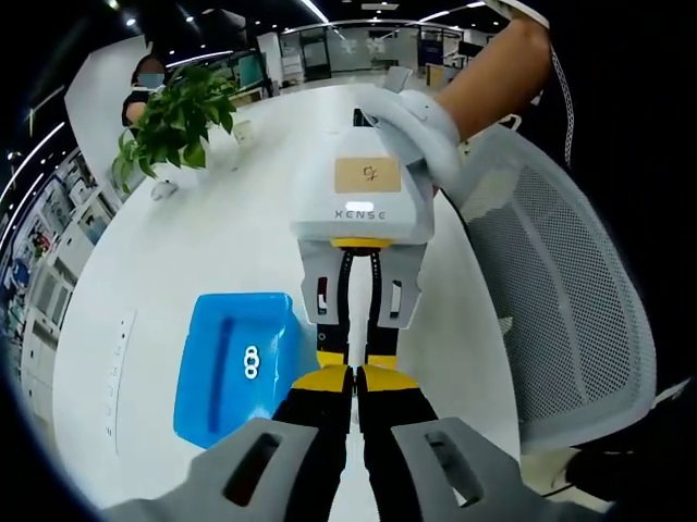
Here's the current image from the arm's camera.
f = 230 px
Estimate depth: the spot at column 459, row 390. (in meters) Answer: 0.189 meters
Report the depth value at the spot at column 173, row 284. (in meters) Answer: 0.305 meters
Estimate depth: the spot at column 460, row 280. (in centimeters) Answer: 27.0 centimeters
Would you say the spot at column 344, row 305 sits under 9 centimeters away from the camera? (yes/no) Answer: no
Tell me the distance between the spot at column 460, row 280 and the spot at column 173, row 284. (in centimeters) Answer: 44.4 centimeters
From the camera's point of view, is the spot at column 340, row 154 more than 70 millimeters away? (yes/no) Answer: yes
